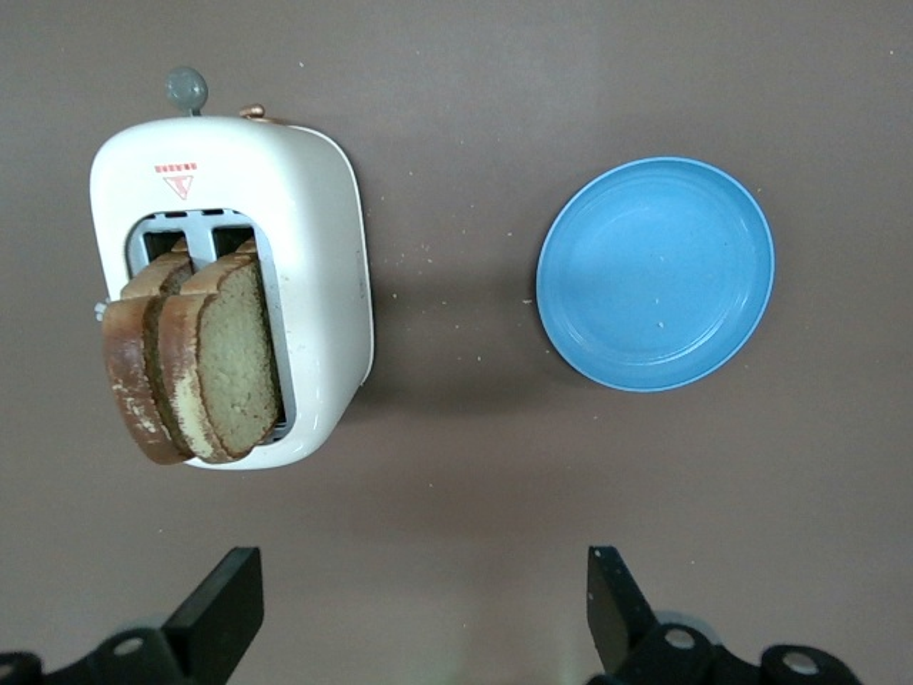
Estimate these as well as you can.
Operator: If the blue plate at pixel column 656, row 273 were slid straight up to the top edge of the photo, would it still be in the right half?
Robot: yes
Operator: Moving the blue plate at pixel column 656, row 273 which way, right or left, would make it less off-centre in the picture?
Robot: left
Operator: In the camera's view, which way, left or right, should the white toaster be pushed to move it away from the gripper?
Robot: left
